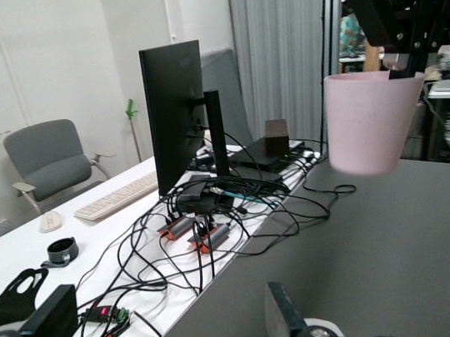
Along its own axes, the gripper should go toward the pink cup by 205 millimetres right and 126 millimetres up.
The pink cup is at a depth of 352 millimetres.
